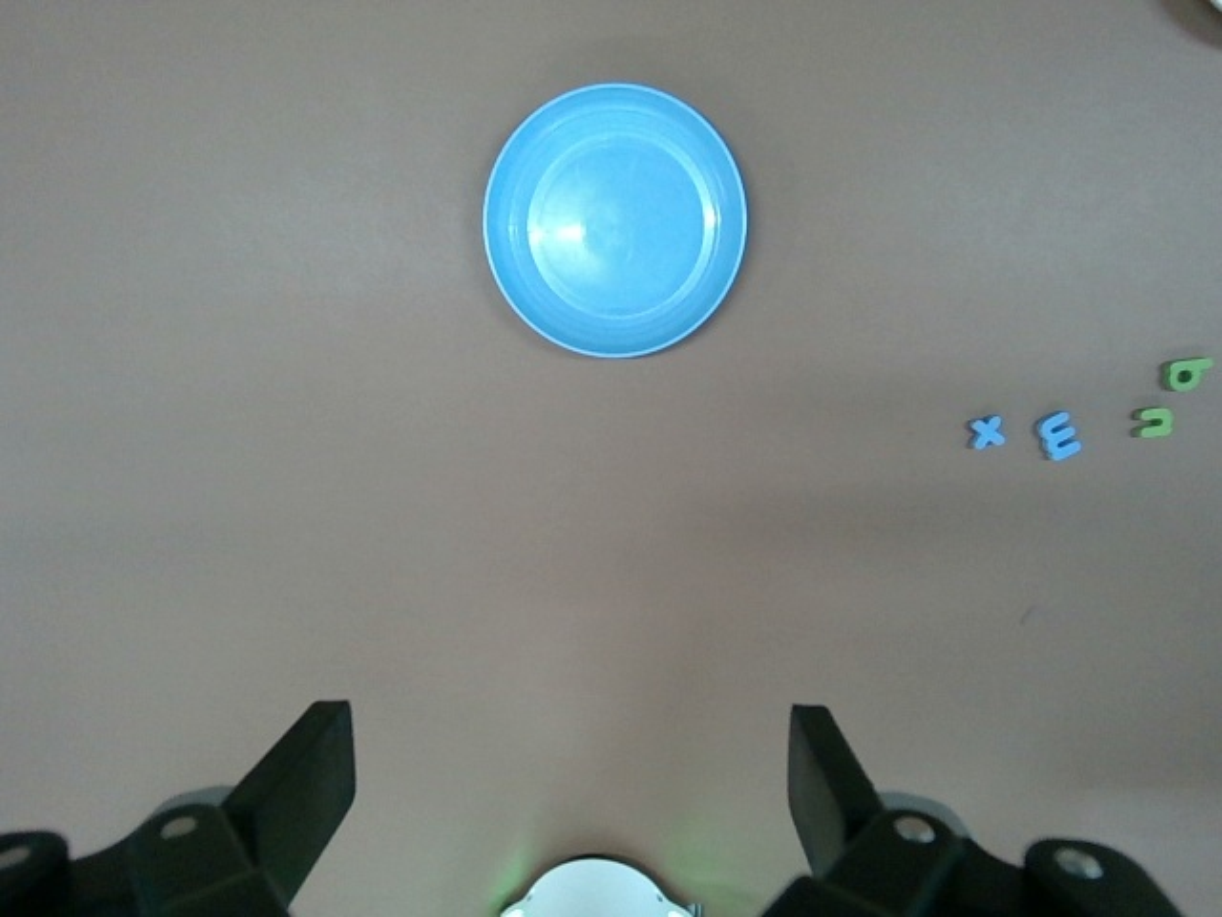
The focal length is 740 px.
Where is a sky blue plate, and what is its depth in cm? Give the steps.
Pixel: (615, 220)
Endpoints: (615, 83), (615, 358)
Size in pixels = 358 - 83 = 275 px
True size ~ 20.2 cm
Depth = focal length * true size / size in pixels = 740 * 20.2 / 275 = 54.4 cm
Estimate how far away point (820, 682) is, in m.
0.668
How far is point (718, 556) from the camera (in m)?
0.644
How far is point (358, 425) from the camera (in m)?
0.628
